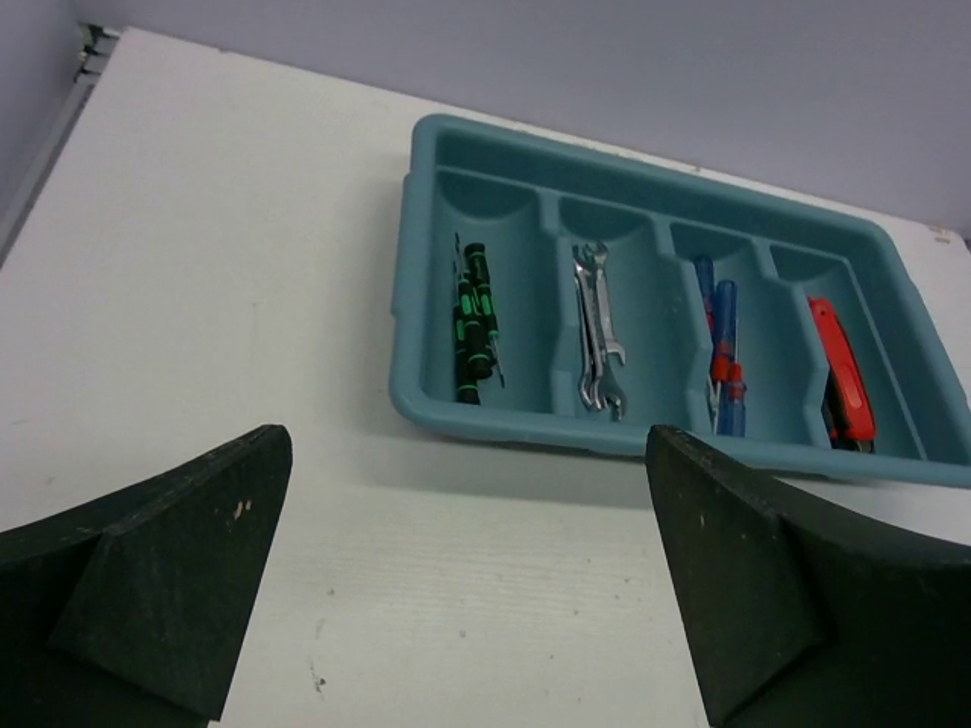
- gap between jaw tips and the gripped precision screwdriver at (474, 251)? No need to be exact.
- 424 millimetres
